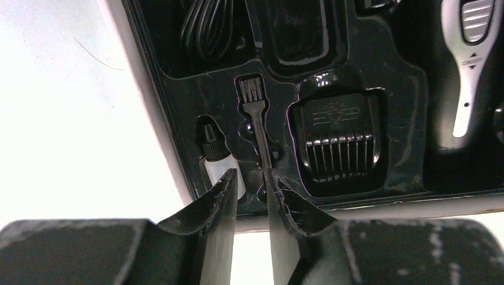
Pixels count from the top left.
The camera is 0.191 m above the table.
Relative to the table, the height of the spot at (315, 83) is 0.042 m.
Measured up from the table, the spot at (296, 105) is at 0.046 m.
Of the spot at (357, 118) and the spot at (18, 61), the spot at (357, 118) is higher.
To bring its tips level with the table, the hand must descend 0.061 m.
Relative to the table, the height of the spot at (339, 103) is 0.044 m.
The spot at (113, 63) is 0.000 m above the table.
